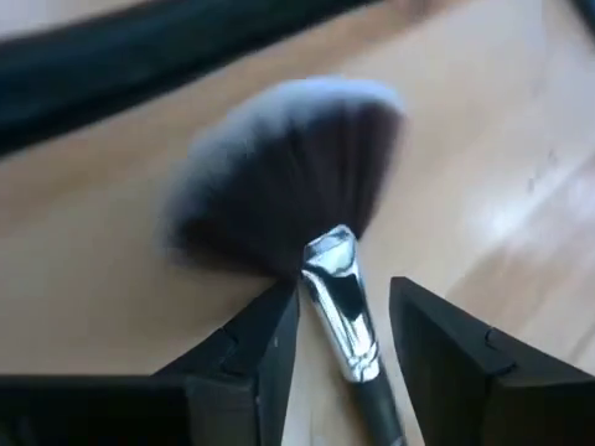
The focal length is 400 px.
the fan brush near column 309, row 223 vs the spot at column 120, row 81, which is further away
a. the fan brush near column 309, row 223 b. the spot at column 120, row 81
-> a.
